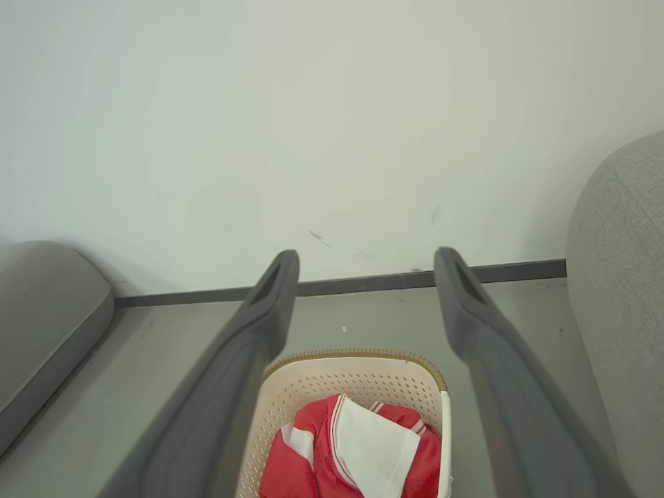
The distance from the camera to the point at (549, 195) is 53.2 cm.
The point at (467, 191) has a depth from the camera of 56.9 cm.
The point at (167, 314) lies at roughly 103.6 cm from the camera.
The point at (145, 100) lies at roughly 63.0 cm from the camera.
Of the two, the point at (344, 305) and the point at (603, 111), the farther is the point at (344, 305).
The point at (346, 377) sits 52.8 cm from the camera.
